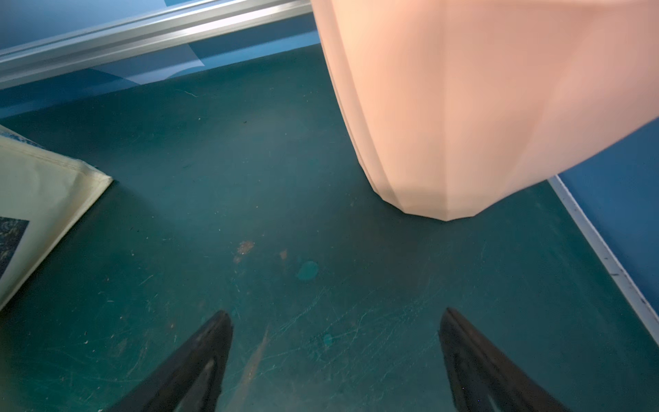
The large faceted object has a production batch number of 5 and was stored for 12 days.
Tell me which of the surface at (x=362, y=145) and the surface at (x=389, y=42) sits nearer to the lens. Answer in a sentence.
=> Between the surface at (x=362, y=145) and the surface at (x=389, y=42), the one that comes first in depth is the surface at (x=389, y=42).
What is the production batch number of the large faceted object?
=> Batch number 5
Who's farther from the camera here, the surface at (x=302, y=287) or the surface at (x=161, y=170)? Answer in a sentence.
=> Between the surface at (x=302, y=287) and the surface at (x=161, y=170), the one lying at greater depth is the surface at (x=161, y=170).
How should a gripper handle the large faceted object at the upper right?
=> Grip it gently and steadily.
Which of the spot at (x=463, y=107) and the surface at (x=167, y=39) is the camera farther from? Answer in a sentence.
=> Looking at the spot at (x=463, y=107) and the surface at (x=167, y=39), the one further back is the surface at (x=167, y=39).
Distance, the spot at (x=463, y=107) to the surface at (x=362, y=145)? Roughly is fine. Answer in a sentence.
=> The actual distance between the spot at (x=463, y=107) and the surface at (x=362, y=145) is close to 0.08 m.
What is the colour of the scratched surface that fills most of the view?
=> The scratched surface is dark green.
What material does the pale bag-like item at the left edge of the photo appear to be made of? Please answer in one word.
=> Fabric
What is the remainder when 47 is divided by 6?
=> The remainder is 5 when 47 is divided by 6.
